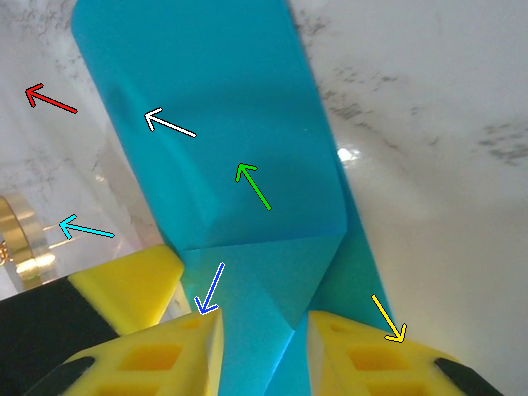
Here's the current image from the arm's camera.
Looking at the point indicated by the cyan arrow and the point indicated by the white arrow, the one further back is the point indicated by the cyan arrow.
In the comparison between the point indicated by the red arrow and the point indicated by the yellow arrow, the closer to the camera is the point indicated by the yellow arrow.
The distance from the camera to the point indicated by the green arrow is 96mm.
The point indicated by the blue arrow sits 86mm from the camera.
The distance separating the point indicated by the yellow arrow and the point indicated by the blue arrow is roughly 49mm.
